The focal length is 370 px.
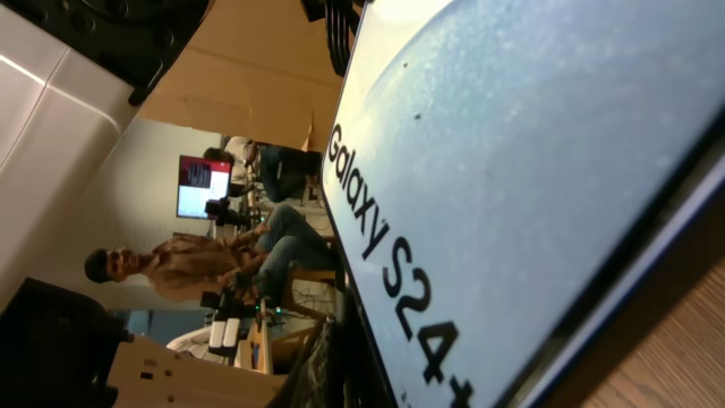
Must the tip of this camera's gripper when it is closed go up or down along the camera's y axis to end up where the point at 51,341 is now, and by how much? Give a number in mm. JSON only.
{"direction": "down", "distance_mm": 61}

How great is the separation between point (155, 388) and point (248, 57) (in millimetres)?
571

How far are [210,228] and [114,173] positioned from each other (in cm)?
125.7

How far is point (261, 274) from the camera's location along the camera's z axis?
1.798 m

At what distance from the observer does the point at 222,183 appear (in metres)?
2.687

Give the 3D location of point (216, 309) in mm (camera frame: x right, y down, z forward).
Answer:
(-663, 503, 1706)

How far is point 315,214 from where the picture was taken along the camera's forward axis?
3.319 metres

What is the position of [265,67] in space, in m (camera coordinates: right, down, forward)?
(-0.175, -0.253, 0.687)

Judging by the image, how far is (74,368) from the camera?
0.248 metres

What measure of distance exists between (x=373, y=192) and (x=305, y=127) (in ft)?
2.381

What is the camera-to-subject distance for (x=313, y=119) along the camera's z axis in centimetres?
75.9

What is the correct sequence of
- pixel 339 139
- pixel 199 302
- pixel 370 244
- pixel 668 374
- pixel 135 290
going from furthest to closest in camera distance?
pixel 135 290 → pixel 199 302 → pixel 668 374 → pixel 339 139 → pixel 370 244

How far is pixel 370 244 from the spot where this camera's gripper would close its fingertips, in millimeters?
44

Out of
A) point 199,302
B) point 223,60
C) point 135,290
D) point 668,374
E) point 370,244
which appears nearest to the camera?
point 370,244

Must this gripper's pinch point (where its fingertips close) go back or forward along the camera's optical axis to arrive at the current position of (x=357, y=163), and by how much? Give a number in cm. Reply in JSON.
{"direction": "back", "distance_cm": 2.4}

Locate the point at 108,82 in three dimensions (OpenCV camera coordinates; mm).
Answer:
(-93, -44, 134)

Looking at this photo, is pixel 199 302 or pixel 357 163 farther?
pixel 199 302

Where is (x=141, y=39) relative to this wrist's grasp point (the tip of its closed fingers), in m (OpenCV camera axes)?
(-0.078, -0.093, 0.035)

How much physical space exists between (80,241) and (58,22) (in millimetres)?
3860

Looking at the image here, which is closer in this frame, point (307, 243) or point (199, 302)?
point (199, 302)

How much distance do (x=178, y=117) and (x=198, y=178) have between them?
2.111m

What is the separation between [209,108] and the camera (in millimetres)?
694

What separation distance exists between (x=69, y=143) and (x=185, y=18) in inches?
2.74

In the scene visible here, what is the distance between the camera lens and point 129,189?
332.8 cm

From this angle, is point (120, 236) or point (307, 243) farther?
point (120, 236)

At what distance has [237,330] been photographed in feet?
5.861

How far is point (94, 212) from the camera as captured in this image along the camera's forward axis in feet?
10.636
